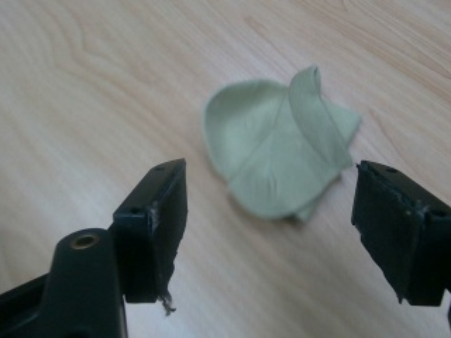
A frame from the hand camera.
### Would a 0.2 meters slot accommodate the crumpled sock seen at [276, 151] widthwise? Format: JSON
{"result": true}

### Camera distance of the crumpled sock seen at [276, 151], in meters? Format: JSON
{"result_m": 0.188}

